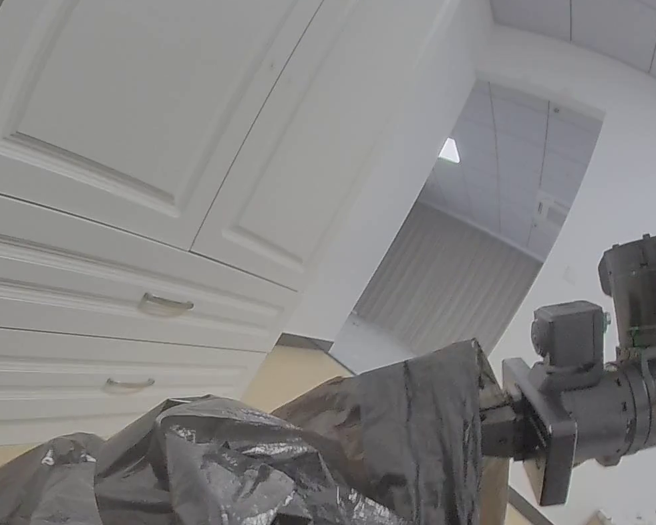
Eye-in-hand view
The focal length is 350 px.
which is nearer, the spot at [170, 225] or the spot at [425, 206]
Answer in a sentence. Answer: The spot at [170, 225] is nearer.
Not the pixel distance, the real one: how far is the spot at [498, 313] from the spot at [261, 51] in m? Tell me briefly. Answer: About 6.002 m apart.
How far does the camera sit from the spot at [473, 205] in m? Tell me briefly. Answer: About 5.807 m.
